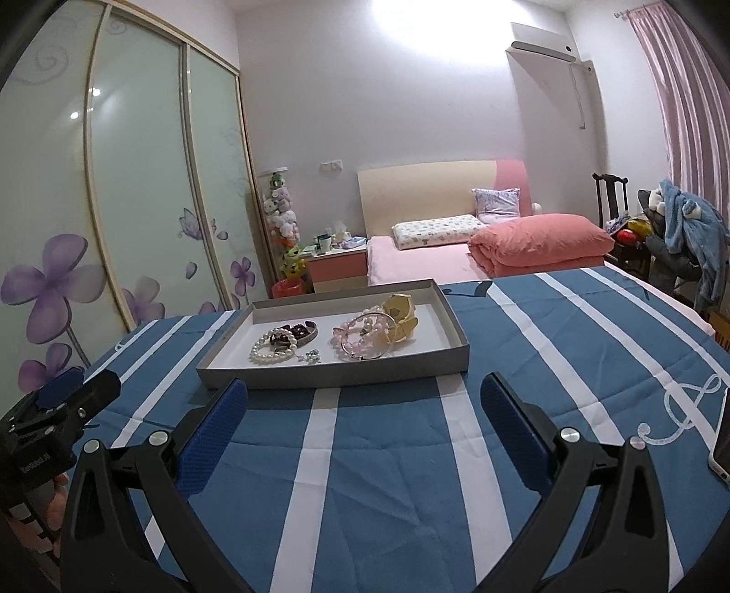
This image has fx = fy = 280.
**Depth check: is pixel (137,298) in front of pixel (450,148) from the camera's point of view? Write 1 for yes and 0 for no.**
1

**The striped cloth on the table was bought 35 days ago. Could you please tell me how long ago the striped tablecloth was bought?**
35 days ago

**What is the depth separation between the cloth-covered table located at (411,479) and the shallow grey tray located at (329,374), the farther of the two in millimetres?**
That's about 108 millimeters.

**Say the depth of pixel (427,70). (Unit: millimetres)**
Maybe 1781 millimeters.

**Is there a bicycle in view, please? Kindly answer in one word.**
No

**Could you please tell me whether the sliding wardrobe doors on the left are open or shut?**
The wardrobe doors are shut.

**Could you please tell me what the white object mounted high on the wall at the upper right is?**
It is a wall-mounted air conditioner.

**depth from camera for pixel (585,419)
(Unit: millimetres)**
About 179 millimeters from the camera.

